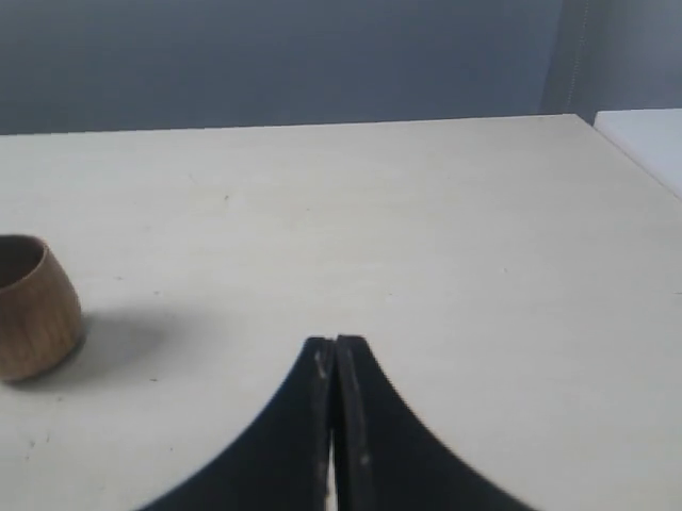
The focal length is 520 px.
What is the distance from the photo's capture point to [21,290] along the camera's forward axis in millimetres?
299

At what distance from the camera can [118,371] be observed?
343 millimetres

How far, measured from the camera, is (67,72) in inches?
33.53

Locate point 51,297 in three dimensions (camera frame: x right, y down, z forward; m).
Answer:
(-0.172, 0.038, 0.317)

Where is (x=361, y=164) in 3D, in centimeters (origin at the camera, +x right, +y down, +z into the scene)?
(2.5, -7.8, 58.5)

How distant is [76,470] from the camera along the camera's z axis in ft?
0.939

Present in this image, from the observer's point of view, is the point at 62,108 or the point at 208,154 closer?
the point at 208,154

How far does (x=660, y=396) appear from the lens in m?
0.326

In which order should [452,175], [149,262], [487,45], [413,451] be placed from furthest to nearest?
[487,45] > [452,175] > [149,262] > [413,451]

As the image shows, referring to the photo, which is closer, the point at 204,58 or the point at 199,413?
the point at 199,413

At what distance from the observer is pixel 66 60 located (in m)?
0.841

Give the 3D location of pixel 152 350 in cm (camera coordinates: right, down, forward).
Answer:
(-12.6, 7.9, 35.7)

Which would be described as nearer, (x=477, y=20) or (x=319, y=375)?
(x=319, y=375)

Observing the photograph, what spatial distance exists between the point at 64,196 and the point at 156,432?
12.64 inches

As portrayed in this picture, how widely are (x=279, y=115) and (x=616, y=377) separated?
71.6 cm

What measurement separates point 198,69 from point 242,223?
1.571 feet

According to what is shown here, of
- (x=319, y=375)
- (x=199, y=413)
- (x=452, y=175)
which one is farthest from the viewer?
(x=452, y=175)

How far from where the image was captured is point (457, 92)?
0.935 meters

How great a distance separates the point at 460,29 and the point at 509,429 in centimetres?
73.4

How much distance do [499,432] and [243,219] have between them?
11.47 inches

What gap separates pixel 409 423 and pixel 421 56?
0.885 m

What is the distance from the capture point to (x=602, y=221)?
486 millimetres

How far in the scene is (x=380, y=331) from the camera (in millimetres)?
370
